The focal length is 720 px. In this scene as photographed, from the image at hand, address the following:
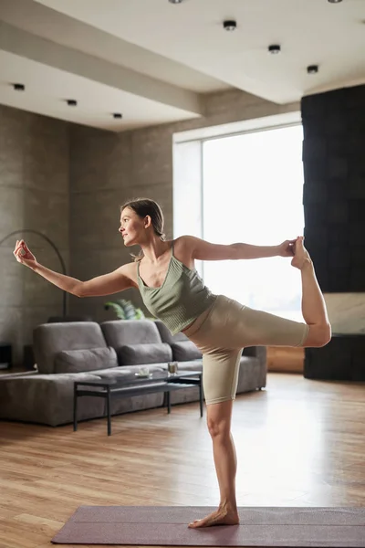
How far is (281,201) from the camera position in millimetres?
10852

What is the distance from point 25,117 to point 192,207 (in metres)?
3.17

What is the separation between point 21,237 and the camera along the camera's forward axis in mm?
11891

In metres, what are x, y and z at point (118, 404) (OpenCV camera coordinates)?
(-0.58, 1.17, 6.54)

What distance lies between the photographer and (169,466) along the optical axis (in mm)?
4531

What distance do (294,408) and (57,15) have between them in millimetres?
5034

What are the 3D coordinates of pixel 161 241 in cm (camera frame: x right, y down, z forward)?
(-9, -14, 320)

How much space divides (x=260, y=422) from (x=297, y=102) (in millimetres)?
5494

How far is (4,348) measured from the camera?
1122cm

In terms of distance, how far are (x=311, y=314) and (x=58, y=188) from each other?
10143 mm

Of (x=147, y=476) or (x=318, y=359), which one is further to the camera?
(x=318, y=359)

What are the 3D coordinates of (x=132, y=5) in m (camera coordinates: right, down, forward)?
(-0.47, -2.53, 6.82)

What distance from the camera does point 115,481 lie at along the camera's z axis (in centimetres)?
414

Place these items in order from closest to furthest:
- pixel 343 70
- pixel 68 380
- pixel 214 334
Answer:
pixel 214 334 < pixel 68 380 < pixel 343 70

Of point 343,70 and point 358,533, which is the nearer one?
point 358,533

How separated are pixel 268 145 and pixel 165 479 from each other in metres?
7.68

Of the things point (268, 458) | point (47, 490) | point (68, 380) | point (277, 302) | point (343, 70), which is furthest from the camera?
point (277, 302)

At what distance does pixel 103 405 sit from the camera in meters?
6.38

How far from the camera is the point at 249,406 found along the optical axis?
705 centimetres

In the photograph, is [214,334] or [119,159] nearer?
[214,334]

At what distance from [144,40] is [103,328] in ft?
10.2

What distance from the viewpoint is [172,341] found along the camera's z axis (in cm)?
823

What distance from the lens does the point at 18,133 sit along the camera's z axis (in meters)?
11.9
